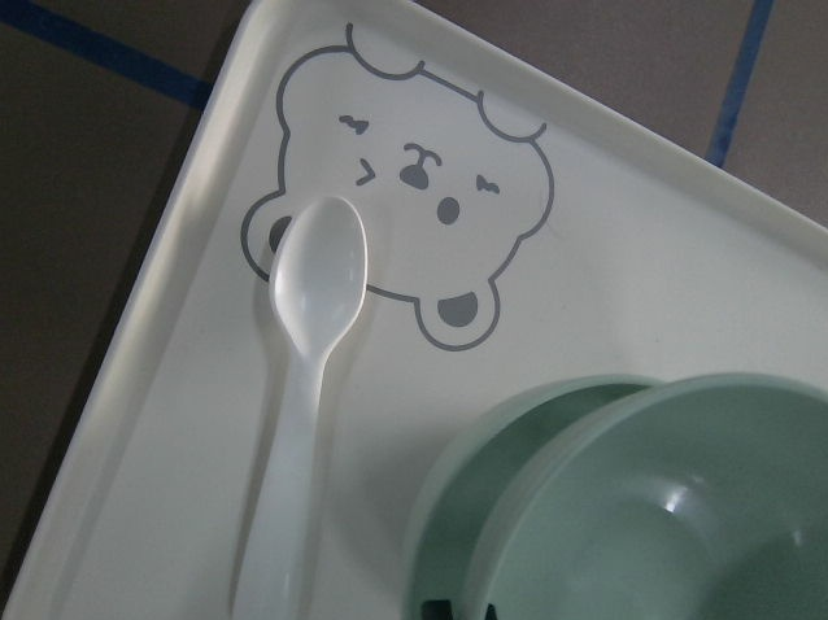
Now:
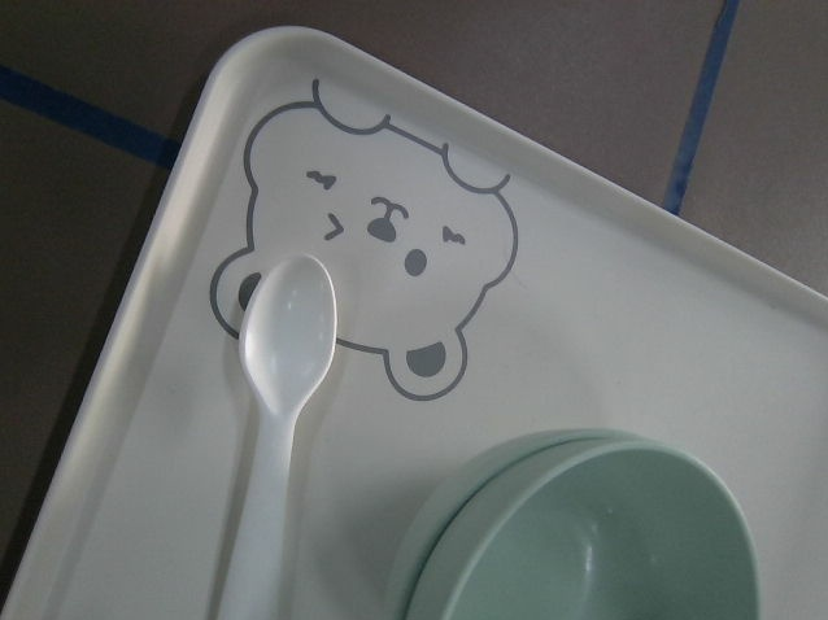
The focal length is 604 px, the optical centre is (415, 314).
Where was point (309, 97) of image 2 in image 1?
[342, 42]
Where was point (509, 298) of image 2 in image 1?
[543, 251]
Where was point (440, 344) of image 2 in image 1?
[472, 294]
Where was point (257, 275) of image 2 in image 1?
[288, 218]
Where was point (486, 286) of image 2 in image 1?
[520, 236]
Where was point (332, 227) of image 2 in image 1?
[364, 172]
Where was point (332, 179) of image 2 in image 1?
[365, 124]
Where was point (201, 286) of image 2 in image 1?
[233, 226]
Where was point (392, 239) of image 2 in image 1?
[424, 186]
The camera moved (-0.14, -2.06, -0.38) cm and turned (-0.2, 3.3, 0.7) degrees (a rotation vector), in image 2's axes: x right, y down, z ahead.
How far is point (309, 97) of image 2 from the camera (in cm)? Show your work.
Match in image 1: (342, 42)
Lens distortion: small
Corrected for the turn = (342, 42) rotated by (0.2, -3.3, -0.7) degrees = (303, 38)
Disparity in y = 38 − 97 = -59 px
Pixels from centre = 38 − 314 = -276 px
Depth = (focal length × move down − pixels from centre × move ahead) ÷ disparity = (604 × (-2.06) − (-276) × (-0.38)) ÷ (-59) = (-1244.24 − 104.88) ÷ (-59) = -1349.12 ÷ (-59) = 22.9 cm
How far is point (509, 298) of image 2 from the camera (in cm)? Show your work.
Match in image 1: (543, 251)
Lens distortion: small
Corrected for the turn = (543, 251) rotated by (0.2, -3.3, -0.7) degrees = (506, 248)
Disparity in y = 248 − 298 = -50 px
Pixels from centre = 248 − 314 = -66 px
Depth = (focal length × move down − pixels from centre × move ahead) ÷ disparity = (604 × (-2.06) − (-66) × (-0.38)) ÷ (-50) = (-1244.24 − 25.08) ÷ (-50) = -1269.32 ÷ (-50) = 25.4 cm
